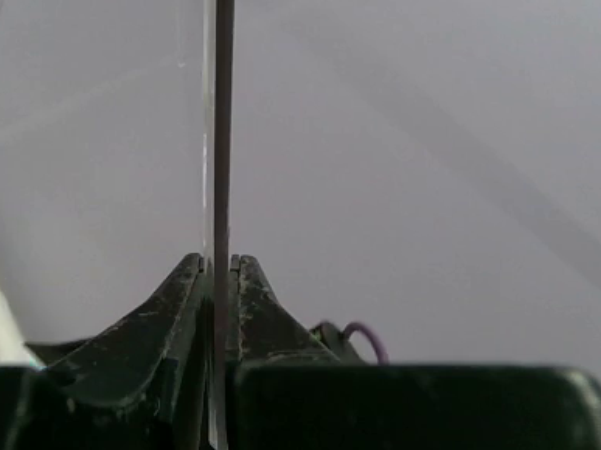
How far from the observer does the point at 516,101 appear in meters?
0.77

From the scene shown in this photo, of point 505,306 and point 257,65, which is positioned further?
point 505,306

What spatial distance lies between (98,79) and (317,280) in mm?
378

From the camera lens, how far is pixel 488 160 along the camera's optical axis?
0.78 metres

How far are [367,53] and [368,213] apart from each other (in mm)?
198

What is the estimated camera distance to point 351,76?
29.47 inches

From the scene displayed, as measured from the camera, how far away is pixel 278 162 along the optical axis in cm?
76.7

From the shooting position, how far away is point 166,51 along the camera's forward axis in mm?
731

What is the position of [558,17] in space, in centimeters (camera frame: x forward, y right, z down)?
(74.5, 30.6, -24.8)

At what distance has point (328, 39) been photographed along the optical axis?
73.7 cm

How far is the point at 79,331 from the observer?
806 millimetres

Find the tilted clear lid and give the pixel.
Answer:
(225,53)

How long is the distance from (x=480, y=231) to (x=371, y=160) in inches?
6.62

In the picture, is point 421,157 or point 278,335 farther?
point 421,157

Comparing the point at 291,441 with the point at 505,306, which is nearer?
the point at 291,441

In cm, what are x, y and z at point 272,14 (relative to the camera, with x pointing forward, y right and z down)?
(72.7, -3.4, -25.5)

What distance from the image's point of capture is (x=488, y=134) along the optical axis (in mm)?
773

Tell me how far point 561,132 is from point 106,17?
57.8cm
